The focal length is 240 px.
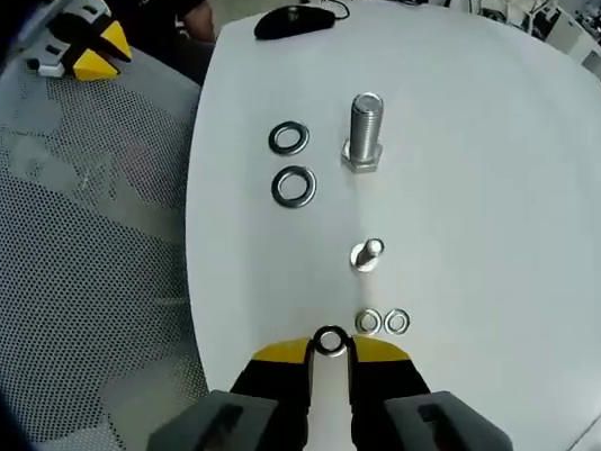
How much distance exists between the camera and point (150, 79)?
0.193 metres

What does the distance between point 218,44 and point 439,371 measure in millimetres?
484

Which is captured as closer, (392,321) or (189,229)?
(392,321)

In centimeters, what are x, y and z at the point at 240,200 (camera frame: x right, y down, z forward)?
(-5.0, -2.1, 19.2)

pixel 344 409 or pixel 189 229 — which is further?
pixel 189 229

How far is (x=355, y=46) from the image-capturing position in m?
0.223

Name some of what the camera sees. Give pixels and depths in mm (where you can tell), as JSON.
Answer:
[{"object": "small threaded stud", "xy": [367, 254]}, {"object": "black computer mouse", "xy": [295, 19]}, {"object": "small washer", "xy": [330, 341]}, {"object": "white counter", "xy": [486, 168], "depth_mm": 162}, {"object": "larger bolt", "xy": [364, 132], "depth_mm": 136}]

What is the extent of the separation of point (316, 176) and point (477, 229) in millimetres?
139

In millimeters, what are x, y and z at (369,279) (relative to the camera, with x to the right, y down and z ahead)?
(49, 38, 160)

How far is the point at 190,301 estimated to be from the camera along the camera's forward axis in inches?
7.07

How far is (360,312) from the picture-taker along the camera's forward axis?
0.510ft

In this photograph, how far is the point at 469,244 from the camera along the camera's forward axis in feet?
0.495

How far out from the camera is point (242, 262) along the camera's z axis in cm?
17.9

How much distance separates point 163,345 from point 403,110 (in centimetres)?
32.3

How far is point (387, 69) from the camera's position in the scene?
0.674ft

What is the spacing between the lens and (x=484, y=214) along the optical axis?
15.4 cm

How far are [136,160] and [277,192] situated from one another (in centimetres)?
15.9

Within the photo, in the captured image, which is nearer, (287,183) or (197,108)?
(287,183)
